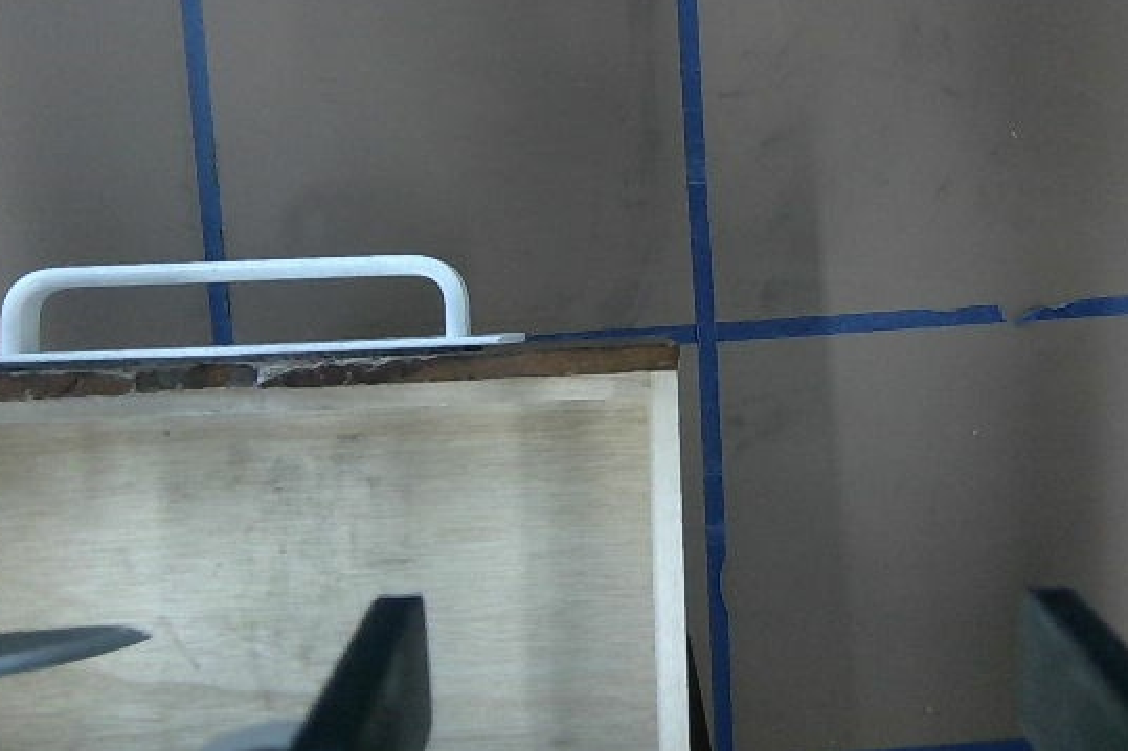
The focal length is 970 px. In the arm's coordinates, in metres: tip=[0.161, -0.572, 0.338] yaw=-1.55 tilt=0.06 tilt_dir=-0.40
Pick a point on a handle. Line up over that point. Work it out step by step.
Handle: pixel (21, 308)
Where the gripper would land: (667, 399)
Gap right in the picture ~ -0.232 m
Gap up in the picture ~ 0.035 m
Picture right, in the arm's axes = (cos(yaw), sin(yaw)) = (cos(-1.55), sin(-1.55)) = (0.021, -1.000)
Picture up, in the arm's axes = (-sin(yaw), cos(yaw)) = (1.000, 0.021)
Move = gap right * picture right + gap up * picture up = -0.232 * (0.021, -1.000) + 0.035 * (1.000, 0.021) = (0.030, 0.233) m
New position = tip + move = (0.161, -0.572) + (0.030, 0.233) = (0.191, -0.339) m
Length of the move = sqrt(0.030**2 + 0.233**2) = 0.235 m
Lined up to begin with (within 0.02 m)? 0.235 >= 0.02, so no
